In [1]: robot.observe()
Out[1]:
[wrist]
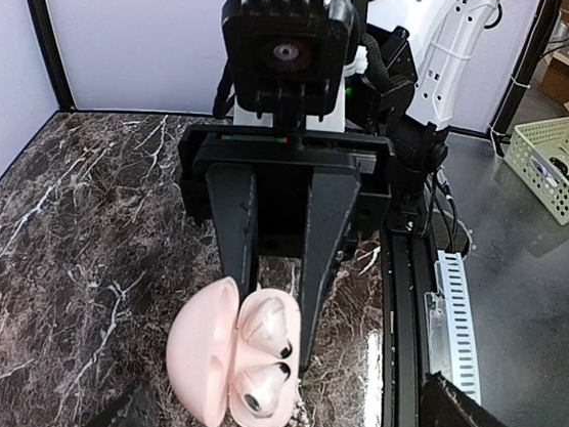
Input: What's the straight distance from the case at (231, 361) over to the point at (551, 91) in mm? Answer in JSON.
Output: {"result_mm": 3773}
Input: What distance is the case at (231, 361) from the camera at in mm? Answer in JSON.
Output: {"result_mm": 100}
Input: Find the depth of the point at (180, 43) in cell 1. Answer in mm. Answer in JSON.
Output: {"result_mm": 632}
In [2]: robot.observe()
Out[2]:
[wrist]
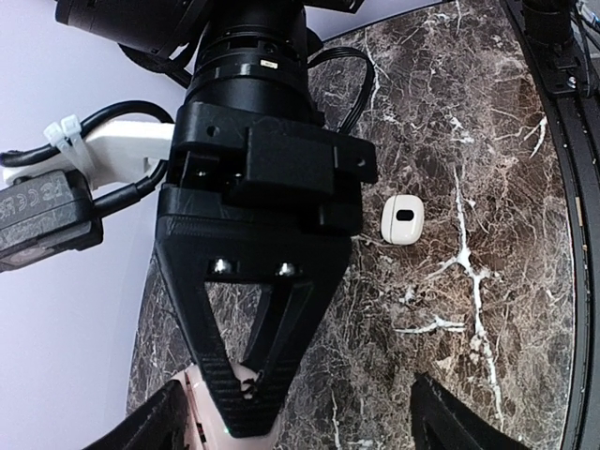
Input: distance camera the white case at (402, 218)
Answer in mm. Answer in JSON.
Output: {"result_mm": 322}
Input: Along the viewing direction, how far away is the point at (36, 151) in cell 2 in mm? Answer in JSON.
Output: {"result_mm": 81}
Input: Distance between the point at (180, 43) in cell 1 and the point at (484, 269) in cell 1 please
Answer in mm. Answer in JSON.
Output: {"result_mm": 683}
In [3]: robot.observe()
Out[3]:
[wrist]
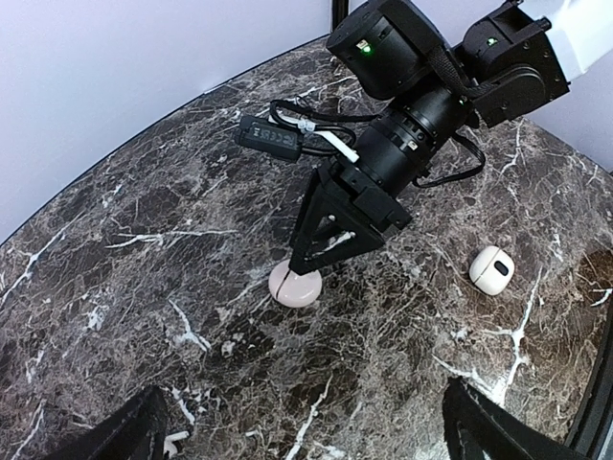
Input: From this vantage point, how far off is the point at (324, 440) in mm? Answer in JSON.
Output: {"result_mm": 238}
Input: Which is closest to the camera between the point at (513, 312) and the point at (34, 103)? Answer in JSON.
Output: {"result": "point at (513, 312)"}
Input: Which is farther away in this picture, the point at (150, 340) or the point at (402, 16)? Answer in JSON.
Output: {"result": "point at (150, 340)"}
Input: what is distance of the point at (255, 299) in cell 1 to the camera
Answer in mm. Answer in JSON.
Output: {"result_mm": 115}
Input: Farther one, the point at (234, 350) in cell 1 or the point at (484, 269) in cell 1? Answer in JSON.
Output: {"result": "point at (484, 269) in cell 1"}
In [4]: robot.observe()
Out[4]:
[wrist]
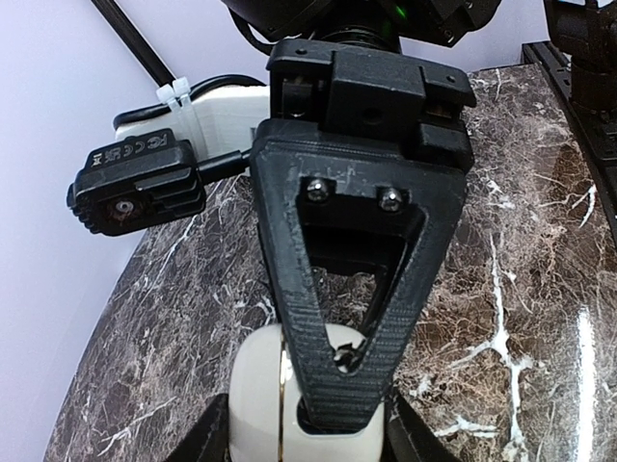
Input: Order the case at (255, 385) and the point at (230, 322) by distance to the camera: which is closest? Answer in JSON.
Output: {"result": "case at (255, 385)"}
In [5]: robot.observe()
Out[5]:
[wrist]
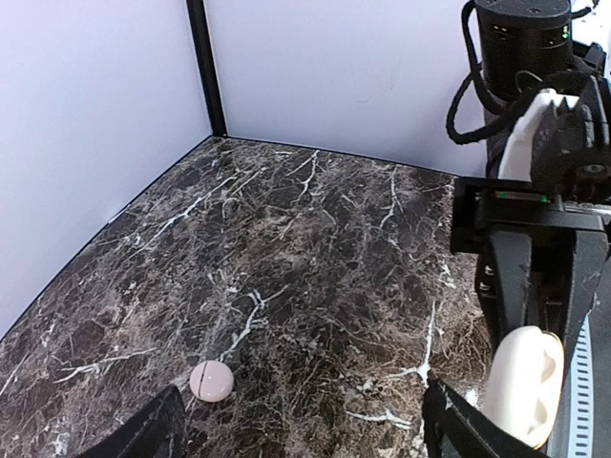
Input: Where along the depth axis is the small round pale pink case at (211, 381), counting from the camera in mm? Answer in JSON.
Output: {"result_mm": 322}
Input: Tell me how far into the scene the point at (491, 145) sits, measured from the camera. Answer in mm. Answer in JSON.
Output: {"result_mm": 186}
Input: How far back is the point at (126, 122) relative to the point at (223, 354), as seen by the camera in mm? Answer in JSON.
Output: {"result_mm": 229}
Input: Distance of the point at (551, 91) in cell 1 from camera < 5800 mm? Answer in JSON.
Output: {"result": true}
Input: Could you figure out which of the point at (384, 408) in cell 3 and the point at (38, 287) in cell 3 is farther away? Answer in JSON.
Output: {"result": "point at (38, 287) in cell 3"}
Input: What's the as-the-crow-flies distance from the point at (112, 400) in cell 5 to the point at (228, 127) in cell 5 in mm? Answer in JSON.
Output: {"result_mm": 755}
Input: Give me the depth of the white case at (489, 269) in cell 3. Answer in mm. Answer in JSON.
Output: {"result_mm": 296}
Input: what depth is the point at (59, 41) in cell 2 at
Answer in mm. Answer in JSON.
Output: {"result_mm": 499}
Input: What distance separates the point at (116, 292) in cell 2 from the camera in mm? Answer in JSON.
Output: {"result_mm": 603}
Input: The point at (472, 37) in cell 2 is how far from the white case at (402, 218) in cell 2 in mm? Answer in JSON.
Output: {"result_mm": 293}
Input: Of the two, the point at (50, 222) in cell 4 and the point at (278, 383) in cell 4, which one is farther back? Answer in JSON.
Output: {"result": "point at (50, 222) in cell 4"}
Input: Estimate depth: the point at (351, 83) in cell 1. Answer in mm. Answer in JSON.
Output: {"result_mm": 237}
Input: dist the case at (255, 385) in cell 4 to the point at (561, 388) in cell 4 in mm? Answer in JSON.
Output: {"result_mm": 221}
